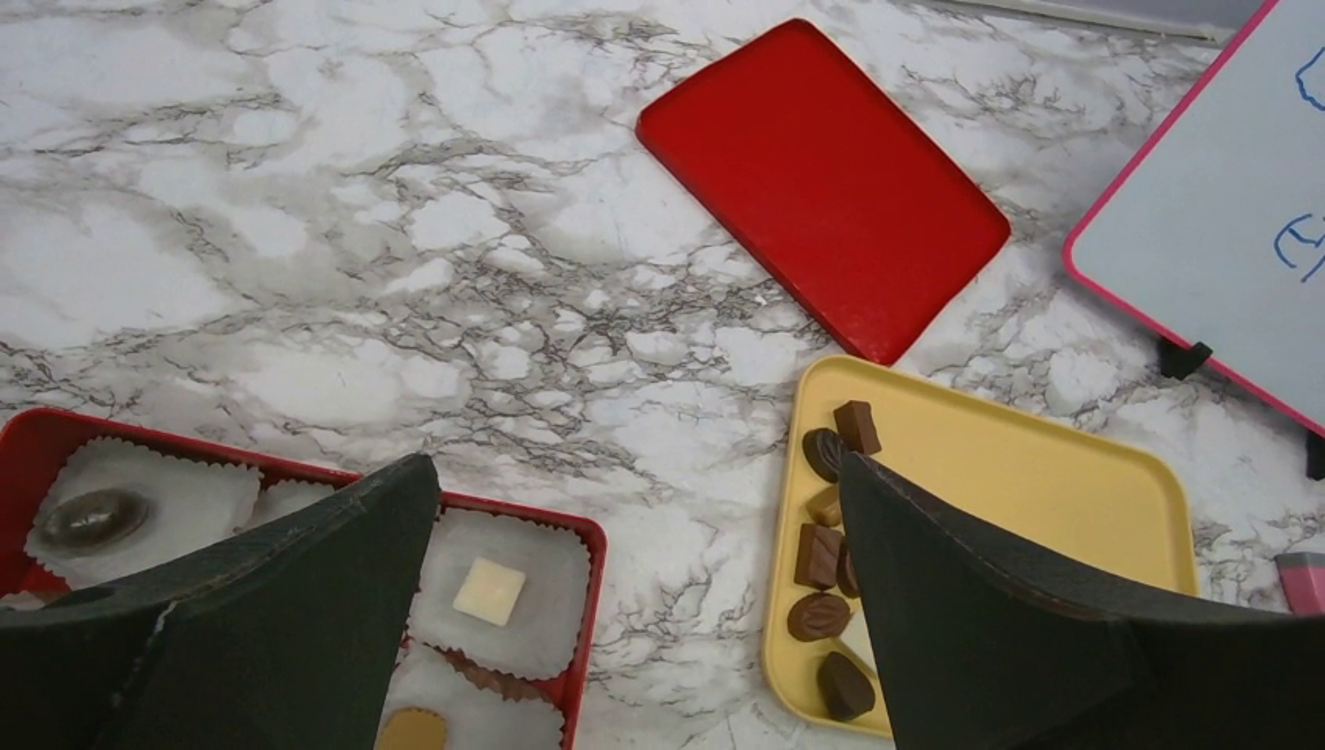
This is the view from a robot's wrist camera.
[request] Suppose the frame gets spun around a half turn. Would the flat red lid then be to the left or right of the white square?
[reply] Left.
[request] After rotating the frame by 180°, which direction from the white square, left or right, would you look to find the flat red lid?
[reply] Left.
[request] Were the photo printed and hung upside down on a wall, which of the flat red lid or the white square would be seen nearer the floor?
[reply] The flat red lid.
